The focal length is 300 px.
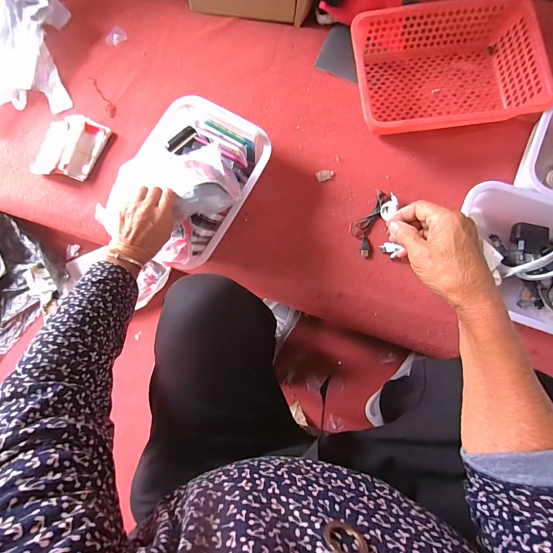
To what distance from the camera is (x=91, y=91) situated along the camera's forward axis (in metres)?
0.641

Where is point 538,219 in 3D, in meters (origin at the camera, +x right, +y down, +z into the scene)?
(0.492, -0.110, 0.582)

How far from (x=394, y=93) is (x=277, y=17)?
30.6 cm

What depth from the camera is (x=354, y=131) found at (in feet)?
2.015

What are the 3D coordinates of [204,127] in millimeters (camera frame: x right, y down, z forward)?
(-135, -280, 554)

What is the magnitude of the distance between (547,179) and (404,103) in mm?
302

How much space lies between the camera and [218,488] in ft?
0.803

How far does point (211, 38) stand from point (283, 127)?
0.272m

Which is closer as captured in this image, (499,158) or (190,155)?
(190,155)

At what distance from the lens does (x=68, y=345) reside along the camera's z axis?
0.297m

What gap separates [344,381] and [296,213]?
0.419 meters

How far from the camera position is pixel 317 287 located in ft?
1.948

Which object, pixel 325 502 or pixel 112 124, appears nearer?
pixel 325 502

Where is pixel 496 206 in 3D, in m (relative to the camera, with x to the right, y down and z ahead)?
(0.414, -0.134, 0.581)

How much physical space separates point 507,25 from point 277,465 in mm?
844

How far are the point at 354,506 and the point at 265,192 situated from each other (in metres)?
0.507

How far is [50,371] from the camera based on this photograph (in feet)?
0.904

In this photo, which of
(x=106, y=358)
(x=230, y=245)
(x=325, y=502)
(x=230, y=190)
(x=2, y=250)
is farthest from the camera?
(x=2, y=250)

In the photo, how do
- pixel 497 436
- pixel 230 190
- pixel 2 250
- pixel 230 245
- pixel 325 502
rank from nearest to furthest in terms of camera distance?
pixel 325 502
pixel 497 436
pixel 230 190
pixel 230 245
pixel 2 250

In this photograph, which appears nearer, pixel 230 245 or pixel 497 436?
pixel 497 436

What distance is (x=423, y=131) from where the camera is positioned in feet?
1.966

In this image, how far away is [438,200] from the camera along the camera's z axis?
602 mm

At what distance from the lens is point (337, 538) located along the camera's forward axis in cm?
21.4
